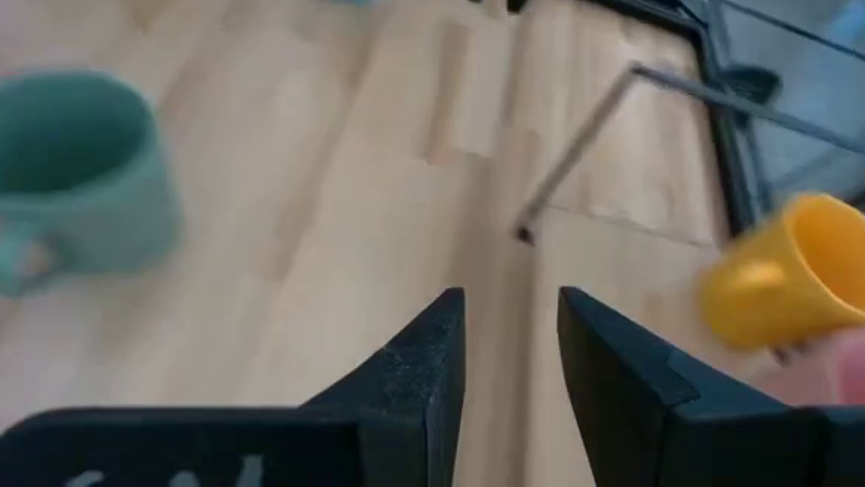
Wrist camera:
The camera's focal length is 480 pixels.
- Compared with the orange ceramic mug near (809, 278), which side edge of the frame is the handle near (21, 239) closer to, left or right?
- Left.
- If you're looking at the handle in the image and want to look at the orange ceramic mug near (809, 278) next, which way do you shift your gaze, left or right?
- Right.
